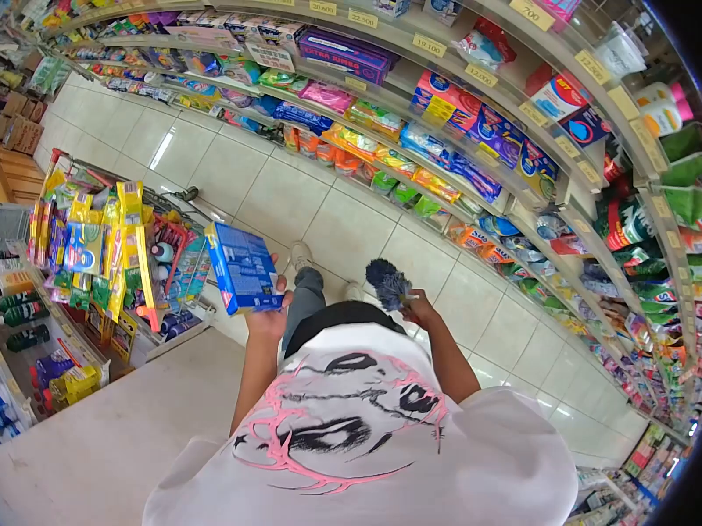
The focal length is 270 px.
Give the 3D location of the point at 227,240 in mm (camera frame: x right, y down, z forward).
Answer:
(-179, -33, 365)

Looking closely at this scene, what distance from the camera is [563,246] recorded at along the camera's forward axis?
0.678m

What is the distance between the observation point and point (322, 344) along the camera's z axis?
45.7 cm

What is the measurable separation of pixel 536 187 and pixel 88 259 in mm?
1161

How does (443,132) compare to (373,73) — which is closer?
(373,73)

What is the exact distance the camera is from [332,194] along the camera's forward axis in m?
1.383

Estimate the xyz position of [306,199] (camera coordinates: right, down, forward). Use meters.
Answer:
(-0.231, -0.334, 1.376)

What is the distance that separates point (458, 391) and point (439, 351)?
0.455 ft

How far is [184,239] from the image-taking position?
2.171 feet

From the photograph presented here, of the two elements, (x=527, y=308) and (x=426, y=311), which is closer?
(x=426, y=311)

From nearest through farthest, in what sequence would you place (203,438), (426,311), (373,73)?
(203,438) → (373,73) → (426,311)

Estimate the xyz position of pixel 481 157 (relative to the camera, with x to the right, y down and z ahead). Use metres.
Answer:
(0.307, -0.240, 0.540)

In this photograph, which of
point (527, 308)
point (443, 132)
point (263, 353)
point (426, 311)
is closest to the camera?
point (263, 353)

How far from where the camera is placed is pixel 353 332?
0.476m

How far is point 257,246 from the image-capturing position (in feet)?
1.459

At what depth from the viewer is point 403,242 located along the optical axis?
138.2cm

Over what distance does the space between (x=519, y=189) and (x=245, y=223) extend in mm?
1272

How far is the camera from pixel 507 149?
0.502m

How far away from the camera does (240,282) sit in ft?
1.160

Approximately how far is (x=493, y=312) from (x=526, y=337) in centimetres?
31.9

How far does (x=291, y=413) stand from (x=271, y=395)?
0.161 feet

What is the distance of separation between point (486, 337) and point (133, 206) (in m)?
1.754
